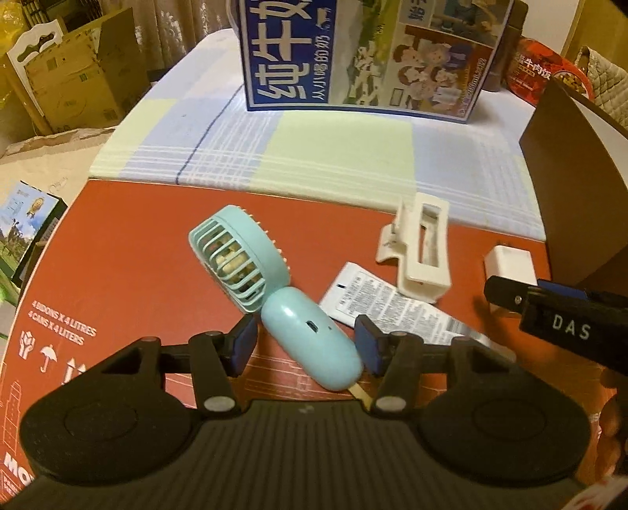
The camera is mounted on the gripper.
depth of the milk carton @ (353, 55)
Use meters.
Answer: 0.24 m
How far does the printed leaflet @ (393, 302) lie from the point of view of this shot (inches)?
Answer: 7 in
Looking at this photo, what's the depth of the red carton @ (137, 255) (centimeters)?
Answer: 21 cm
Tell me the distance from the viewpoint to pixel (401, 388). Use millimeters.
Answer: 67 mm
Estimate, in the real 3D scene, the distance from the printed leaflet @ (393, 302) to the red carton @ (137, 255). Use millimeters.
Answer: 198 mm
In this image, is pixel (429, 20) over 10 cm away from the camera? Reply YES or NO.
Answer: YES
